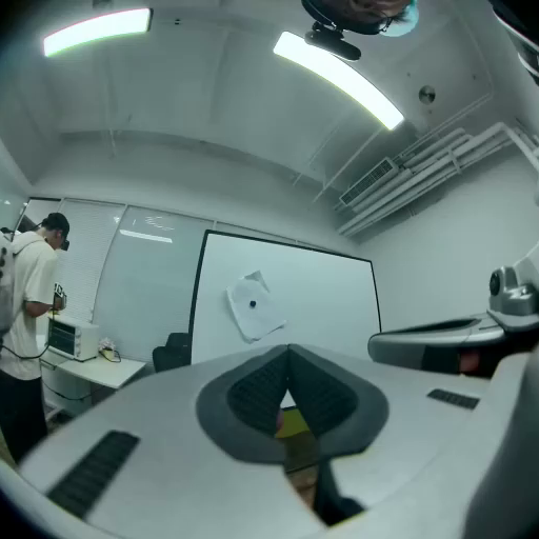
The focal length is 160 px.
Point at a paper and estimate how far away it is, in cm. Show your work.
Position in the image: (257, 315)
Edges: (238, 280), (267, 334)
Size in pixels = sqrt((267 - 238)^2 + (334 - 280)^2) = 61 px
Physical size: about 29.3 cm
Distance from the camera = focal length * physical size / size in pixels = 160 * 29.3 / 61 = 76.9 cm
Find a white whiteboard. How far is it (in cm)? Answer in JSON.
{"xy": [324, 296], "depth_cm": 91.6}
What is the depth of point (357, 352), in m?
0.876
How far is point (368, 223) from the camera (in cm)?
235.1
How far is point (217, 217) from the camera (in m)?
1.799
